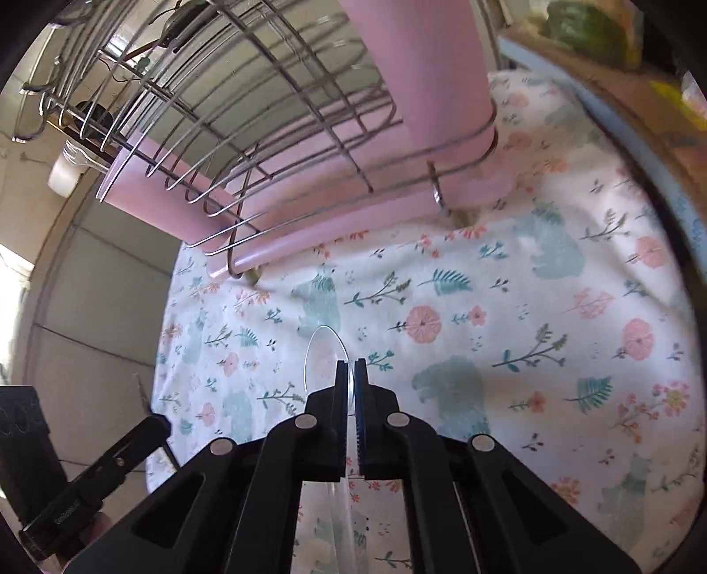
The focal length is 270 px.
In terms of depth, which comes first from the camera: the point at x=495, y=99 or the point at x=283, y=450?
The point at x=283, y=450.
Pick the nearer of the point at x=506, y=102 and the point at x=300, y=458.
The point at x=300, y=458.
Locate the white floral bear-print cloth and estimate the distance from the camera (m). Answer "missing" if you can't see it.
x=552, y=318, 0.119 metres
